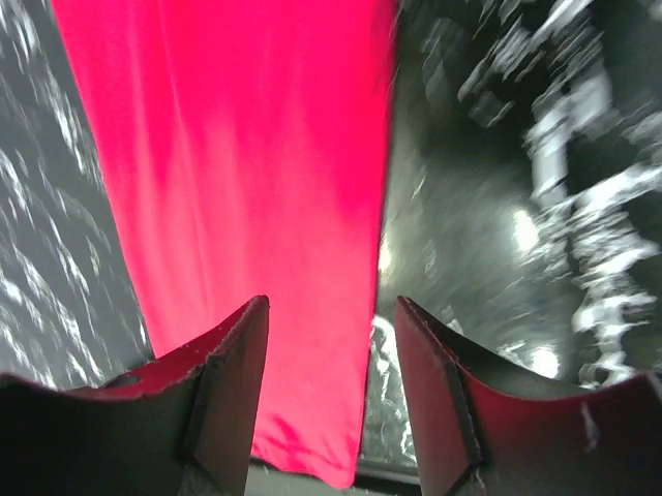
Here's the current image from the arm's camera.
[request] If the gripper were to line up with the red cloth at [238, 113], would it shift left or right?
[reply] left
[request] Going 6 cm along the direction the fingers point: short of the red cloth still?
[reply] yep
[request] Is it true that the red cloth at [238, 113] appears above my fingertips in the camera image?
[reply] yep
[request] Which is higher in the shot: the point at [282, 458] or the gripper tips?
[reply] the gripper tips
